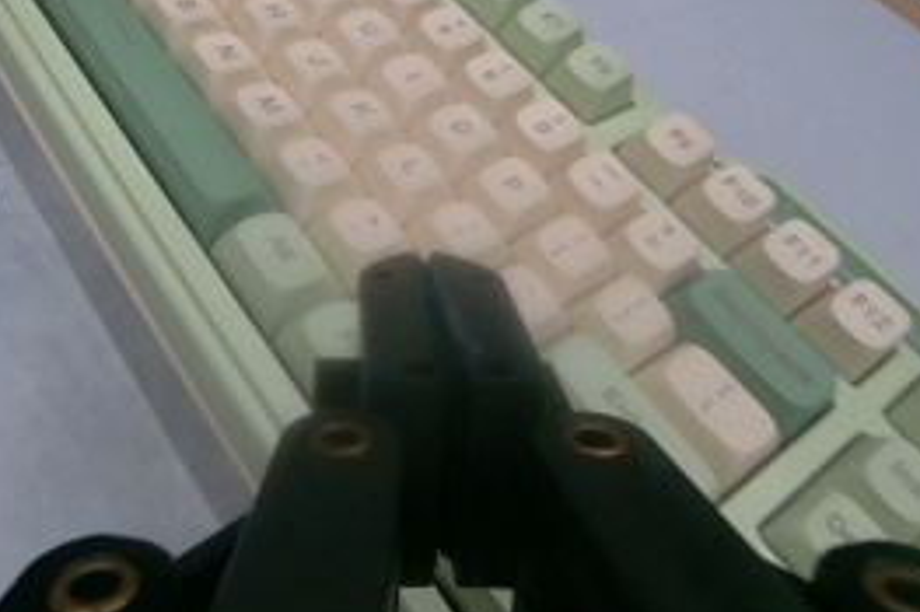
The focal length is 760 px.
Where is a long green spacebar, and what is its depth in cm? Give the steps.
Location: (211, 183)
Edges: (95, 84), (155, 41)
Size in pixels = √((155 − 95)² + (84 − 41)²) = 74 px
Real size ≈ 1.6 cm
Distance = focal length × real size ÷ size in pixels = 760 × 1.6 ÷ 74 = 16.4 cm
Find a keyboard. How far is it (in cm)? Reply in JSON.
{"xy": [316, 92], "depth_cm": 17.5}
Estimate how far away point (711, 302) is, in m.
0.158
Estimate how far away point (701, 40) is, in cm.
29.4
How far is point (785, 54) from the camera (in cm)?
30.3
